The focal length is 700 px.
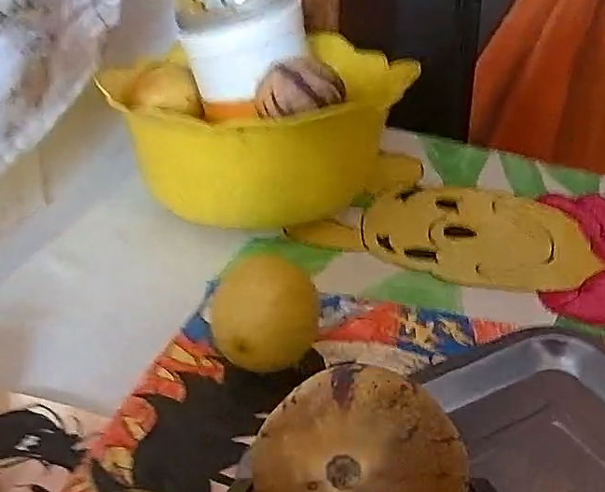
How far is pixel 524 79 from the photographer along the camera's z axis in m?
0.757

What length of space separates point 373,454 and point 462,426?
190 millimetres

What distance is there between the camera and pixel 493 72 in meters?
0.765

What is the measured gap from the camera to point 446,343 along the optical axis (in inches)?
14.15

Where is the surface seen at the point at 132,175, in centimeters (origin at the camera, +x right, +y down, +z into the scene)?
(-13.6, -5.8, 54.4)

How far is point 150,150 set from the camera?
0.437m

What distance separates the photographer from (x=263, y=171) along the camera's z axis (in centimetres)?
42.0

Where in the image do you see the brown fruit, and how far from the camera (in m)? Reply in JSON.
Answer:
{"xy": [359, 473], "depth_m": 0.130}

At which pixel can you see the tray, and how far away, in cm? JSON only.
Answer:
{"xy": [551, 398], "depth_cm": 31.9}

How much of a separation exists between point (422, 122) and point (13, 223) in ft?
1.737

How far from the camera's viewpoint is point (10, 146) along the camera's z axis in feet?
1.262

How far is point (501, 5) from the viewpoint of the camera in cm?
72.5

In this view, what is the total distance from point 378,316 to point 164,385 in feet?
0.401

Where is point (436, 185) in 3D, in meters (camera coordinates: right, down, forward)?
(0.104, -0.048, 0.535)

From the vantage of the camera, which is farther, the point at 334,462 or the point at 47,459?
the point at 47,459

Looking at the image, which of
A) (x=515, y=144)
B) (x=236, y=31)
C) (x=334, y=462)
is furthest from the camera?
(x=515, y=144)

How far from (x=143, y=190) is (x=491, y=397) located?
317mm

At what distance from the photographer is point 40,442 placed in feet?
0.987

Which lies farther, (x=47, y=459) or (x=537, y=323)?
(x=537, y=323)
